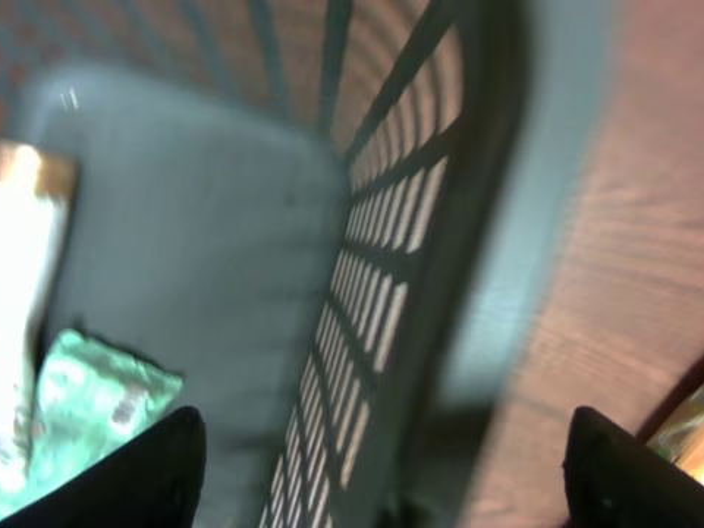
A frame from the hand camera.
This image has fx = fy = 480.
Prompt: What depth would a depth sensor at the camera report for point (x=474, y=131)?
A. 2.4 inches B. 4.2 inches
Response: B.

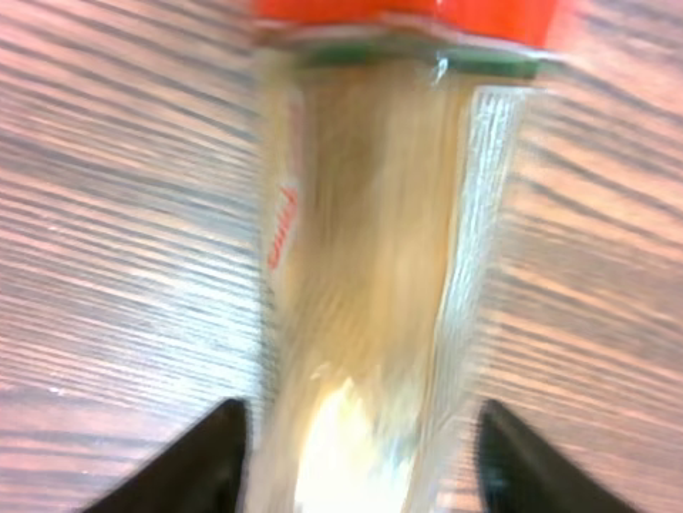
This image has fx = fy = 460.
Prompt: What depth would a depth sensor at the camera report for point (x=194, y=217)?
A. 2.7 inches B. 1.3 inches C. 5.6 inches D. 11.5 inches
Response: C.

